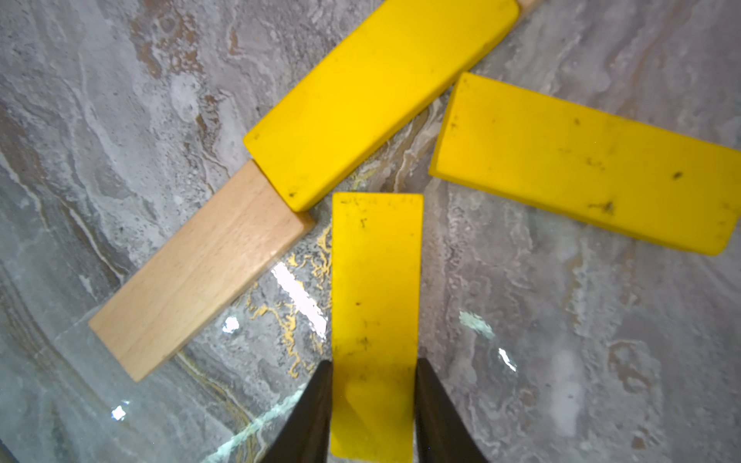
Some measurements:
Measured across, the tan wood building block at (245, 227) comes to 1.2 in.
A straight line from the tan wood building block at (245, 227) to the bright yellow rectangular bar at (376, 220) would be 1.8 in long.
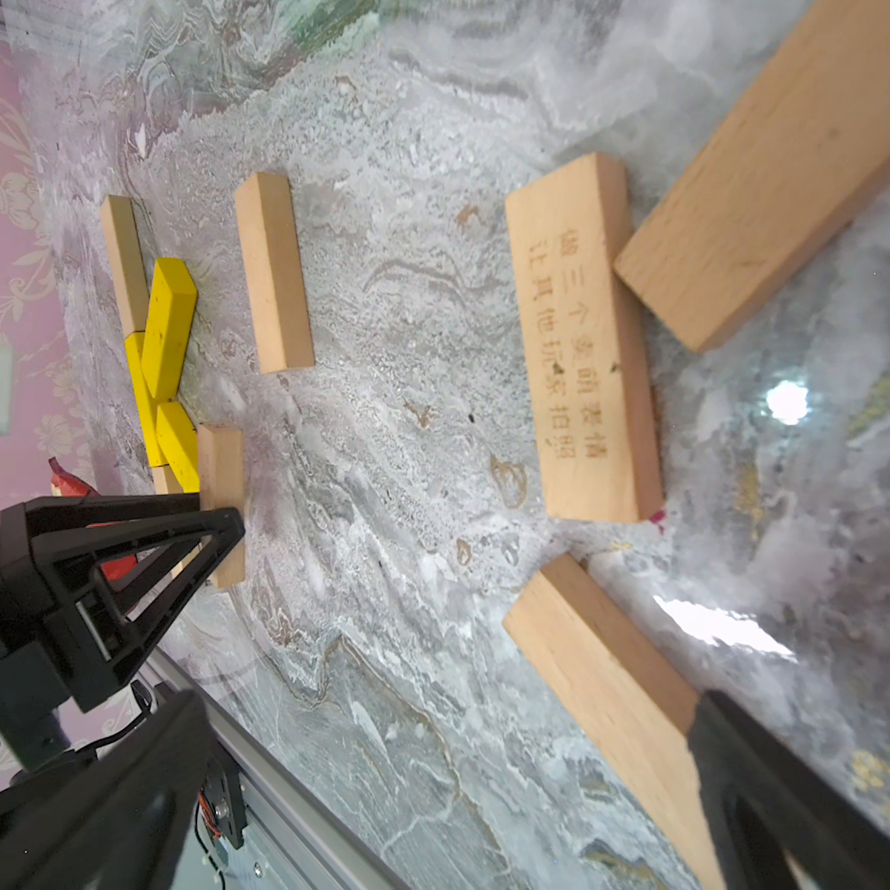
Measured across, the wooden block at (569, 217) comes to 1.1 in.
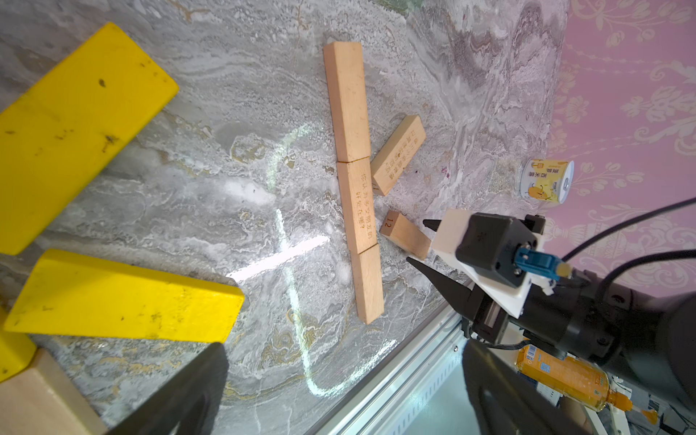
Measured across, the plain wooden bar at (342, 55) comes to 1.1 in.
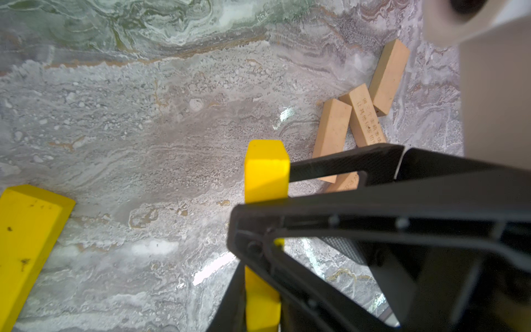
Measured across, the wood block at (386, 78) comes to 1.1 in.
